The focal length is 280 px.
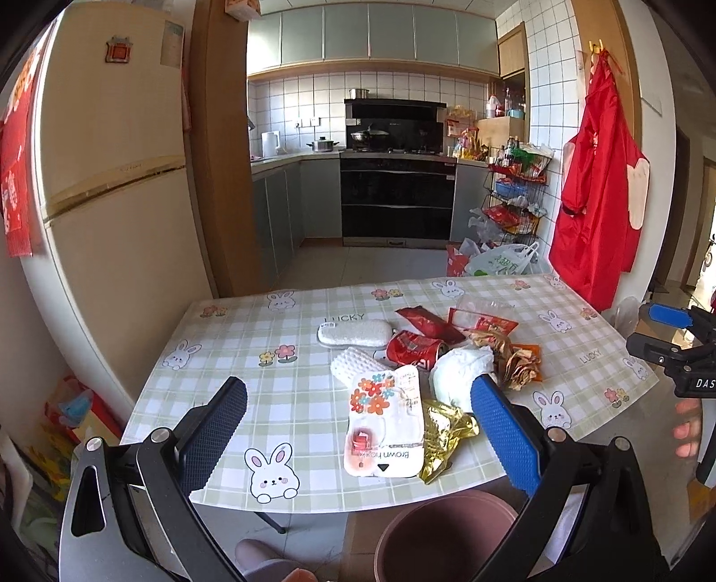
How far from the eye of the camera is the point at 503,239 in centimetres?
158.0

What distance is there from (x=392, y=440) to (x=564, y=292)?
0.774 m

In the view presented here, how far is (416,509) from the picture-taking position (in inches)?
13.84

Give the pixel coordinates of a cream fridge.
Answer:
[112,202]

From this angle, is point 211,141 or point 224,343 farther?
point 211,141

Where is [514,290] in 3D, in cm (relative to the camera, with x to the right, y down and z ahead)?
(47.6, -2.1, 73.0)

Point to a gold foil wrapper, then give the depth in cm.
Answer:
(443,437), 33.0 cm

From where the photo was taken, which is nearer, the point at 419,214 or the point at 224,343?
the point at 224,343

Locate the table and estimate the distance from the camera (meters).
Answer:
(233,358), 0.515 meters

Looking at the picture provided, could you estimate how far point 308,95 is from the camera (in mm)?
2083

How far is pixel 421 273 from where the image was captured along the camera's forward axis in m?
1.882

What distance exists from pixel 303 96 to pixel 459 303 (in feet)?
8.277

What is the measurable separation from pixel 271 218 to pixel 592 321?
1570 mm

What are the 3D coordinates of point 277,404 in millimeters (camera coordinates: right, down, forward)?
(-132, 178, 424)

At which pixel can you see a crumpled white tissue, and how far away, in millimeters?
[457, 376], 350 millimeters

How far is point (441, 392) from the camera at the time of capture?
36.6 centimetres

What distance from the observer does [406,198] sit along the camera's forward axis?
206.1cm

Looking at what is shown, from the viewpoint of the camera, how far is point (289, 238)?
1831 millimetres

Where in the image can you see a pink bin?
[443,533]

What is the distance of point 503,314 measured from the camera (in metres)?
0.628

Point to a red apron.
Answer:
(600, 179)

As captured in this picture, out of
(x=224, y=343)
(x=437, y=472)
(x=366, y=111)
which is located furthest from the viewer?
(x=366, y=111)

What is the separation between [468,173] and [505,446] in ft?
7.217
